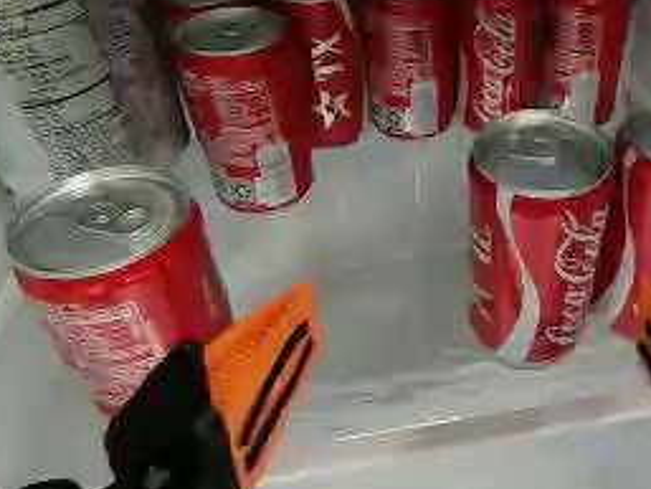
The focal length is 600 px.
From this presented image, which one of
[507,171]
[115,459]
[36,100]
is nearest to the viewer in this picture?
[115,459]

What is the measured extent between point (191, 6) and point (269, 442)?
26.2 centimetres

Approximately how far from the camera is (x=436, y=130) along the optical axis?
0.399 meters

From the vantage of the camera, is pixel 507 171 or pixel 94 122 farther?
pixel 94 122

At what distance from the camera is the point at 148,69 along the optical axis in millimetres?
366

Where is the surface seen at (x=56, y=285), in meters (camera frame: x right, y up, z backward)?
(-0.077, -0.011, -0.208)

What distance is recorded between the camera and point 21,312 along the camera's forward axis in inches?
13.89

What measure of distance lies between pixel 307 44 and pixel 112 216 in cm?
18.3

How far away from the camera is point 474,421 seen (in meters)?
0.255

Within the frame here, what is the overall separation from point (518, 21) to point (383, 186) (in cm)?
14.5

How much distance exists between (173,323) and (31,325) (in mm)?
158

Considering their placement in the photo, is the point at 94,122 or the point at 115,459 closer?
the point at 115,459

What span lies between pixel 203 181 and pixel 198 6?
10.2 cm

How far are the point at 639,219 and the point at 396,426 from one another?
0.133m

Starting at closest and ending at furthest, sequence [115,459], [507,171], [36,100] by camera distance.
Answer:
[115,459], [507,171], [36,100]

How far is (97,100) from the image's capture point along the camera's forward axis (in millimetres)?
305

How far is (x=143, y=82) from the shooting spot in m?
0.366

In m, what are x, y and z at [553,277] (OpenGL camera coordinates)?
(0.089, -0.014, -0.227)

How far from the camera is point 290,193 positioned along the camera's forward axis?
365 millimetres

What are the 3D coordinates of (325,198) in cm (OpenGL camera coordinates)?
(0.2, 3.1, -42.4)

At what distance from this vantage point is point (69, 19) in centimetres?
28.2

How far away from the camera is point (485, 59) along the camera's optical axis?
1.199 feet
